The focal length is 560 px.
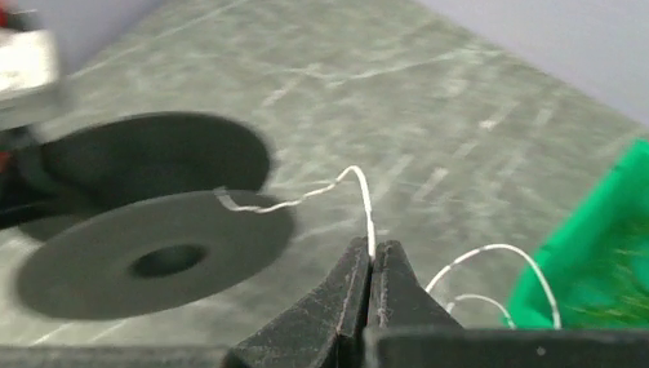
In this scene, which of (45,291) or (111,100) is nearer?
(45,291)

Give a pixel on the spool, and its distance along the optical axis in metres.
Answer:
(159, 248), 0.408 metres

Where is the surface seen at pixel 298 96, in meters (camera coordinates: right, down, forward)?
(-0.028, -0.103, 0.665)

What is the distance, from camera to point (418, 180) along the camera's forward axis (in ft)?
1.834

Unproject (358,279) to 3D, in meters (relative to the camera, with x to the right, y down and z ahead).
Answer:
(0.007, 0.019, 0.110)

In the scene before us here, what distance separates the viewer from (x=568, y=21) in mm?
510

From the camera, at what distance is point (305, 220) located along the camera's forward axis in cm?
57.6

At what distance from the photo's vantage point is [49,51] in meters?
0.306

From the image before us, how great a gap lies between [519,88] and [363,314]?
21.11 inches

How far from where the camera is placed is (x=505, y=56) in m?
0.606

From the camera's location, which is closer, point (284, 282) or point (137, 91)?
point (284, 282)

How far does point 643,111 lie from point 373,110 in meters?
0.278

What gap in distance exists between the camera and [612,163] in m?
0.503

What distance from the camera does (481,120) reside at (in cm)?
57.1

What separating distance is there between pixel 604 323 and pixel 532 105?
0.237m

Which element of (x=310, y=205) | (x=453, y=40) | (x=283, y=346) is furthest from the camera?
(x=453, y=40)

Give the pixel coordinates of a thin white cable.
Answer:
[369, 212]

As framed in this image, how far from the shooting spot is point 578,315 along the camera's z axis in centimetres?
44.1

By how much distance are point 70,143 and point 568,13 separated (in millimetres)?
432
